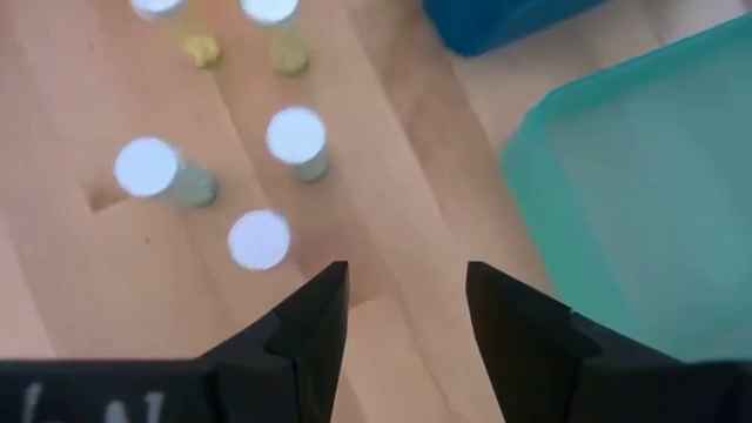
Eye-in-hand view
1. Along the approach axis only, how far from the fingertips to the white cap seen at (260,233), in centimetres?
Approx. 5.6cm.
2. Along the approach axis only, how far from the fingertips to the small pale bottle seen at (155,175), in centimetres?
Approx. 6.4cm.
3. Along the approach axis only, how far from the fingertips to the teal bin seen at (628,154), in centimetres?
Approx. 15.1cm.
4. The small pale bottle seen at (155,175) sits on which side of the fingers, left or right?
Left.
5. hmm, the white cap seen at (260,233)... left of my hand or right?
Left.
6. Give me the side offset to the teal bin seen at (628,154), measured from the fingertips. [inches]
6.1in right.
